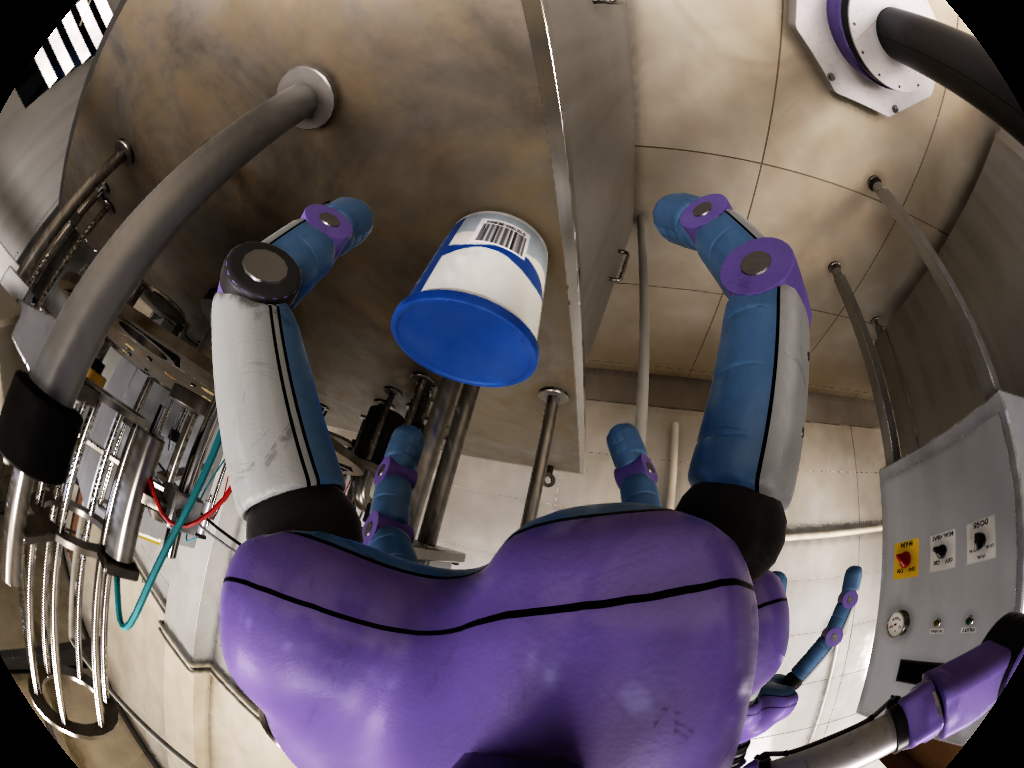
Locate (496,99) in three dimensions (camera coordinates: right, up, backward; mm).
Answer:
(-12, 211, -199)

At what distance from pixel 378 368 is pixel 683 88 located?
1.045 meters

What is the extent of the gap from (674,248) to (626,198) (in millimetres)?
375

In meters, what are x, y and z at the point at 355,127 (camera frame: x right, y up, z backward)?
(-0.139, 0.227, -0.229)

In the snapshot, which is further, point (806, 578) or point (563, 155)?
point (806, 578)

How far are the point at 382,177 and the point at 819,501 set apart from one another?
7.205 feet

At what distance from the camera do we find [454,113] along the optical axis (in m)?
0.214

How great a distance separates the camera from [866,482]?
1.218 meters

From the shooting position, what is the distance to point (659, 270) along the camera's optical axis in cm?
121.9

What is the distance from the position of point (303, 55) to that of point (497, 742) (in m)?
0.376

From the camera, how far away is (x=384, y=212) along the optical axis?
0.319 m

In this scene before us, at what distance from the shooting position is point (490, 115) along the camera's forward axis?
0.696 feet

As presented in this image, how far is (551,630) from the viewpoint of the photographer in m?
0.024

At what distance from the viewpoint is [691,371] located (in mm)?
1739

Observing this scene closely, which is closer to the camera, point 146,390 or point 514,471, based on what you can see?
point 146,390

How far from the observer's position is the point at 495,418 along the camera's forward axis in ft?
2.521

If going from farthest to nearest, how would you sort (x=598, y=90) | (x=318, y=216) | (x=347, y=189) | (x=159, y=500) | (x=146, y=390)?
1. (x=146, y=390)
2. (x=598, y=90)
3. (x=347, y=189)
4. (x=159, y=500)
5. (x=318, y=216)

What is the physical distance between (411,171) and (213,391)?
0.406m

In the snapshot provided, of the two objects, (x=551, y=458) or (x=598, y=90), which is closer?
(x=598, y=90)

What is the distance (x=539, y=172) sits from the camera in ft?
0.828

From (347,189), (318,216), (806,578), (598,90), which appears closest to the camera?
(318,216)

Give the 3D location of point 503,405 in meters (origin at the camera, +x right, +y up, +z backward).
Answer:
(-0.017, -0.043, -0.694)

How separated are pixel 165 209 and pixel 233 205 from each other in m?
0.302
